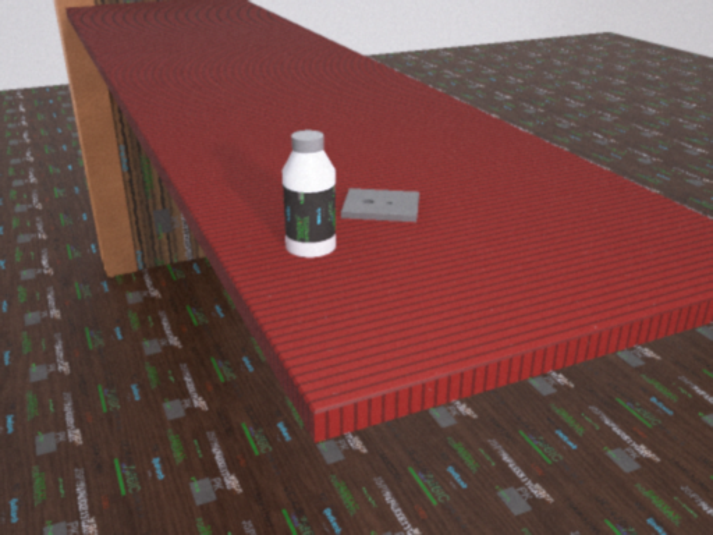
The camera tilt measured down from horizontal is 28 degrees.
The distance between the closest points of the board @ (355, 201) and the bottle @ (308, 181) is 48mm.
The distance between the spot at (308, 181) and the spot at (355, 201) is 147mm.
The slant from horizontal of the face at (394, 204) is 1 degree.
